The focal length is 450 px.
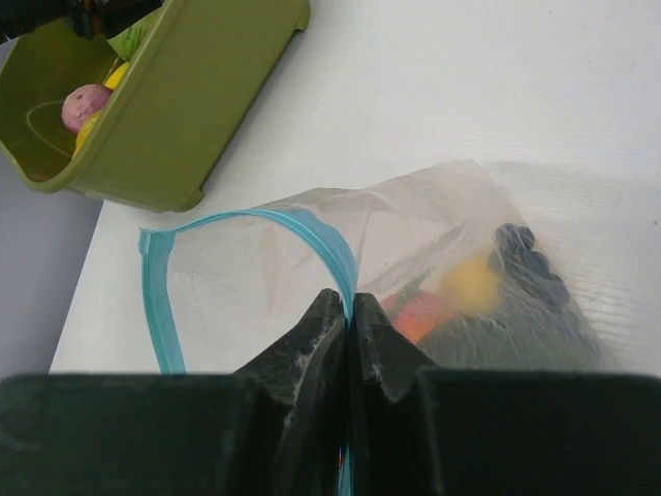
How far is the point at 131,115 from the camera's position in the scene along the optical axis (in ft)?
1.440

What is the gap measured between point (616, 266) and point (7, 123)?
0.688 meters

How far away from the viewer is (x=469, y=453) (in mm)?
31

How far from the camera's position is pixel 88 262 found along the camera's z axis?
2.252ft

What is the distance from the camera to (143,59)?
416 millimetres

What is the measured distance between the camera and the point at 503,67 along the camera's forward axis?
0.400m

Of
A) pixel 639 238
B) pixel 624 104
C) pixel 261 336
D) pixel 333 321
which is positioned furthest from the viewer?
pixel 261 336

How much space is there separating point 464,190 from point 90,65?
552mm

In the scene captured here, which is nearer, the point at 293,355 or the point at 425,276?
the point at 293,355

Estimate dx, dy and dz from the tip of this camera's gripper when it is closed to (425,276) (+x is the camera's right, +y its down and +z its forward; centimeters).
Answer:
(7.3, 0.6, 21.6)

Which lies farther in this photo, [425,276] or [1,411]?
[425,276]

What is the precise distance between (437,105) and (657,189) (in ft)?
0.664

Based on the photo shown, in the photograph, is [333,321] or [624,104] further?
[624,104]

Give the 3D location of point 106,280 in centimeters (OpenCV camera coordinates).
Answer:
(-31.8, 4.6, 65.1)

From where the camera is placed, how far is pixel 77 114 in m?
0.578

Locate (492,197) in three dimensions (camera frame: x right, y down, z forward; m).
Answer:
(0.139, -0.043, 0.374)

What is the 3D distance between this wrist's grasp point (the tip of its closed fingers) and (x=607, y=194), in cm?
28.2

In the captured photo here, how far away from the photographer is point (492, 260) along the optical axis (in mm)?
351

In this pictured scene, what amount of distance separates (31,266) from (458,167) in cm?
63.4

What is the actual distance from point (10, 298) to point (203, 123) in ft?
1.369

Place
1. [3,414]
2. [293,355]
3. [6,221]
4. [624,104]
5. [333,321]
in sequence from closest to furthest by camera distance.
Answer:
[3,414] → [293,355] → [333,321] → [624,104] → [6,221]

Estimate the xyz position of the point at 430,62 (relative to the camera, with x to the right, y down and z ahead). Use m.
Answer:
(0.101, -0.187, 0.443)

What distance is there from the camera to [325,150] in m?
0.489

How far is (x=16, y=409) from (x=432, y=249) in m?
0.358

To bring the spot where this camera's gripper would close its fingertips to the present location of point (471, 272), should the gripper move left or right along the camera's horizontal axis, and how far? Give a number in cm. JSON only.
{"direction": "right", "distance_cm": 10.8}

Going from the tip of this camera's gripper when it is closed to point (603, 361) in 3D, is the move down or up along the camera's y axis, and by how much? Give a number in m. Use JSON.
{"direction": "down", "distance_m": 0.063}

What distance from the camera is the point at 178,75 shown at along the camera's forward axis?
45.1 centimetres
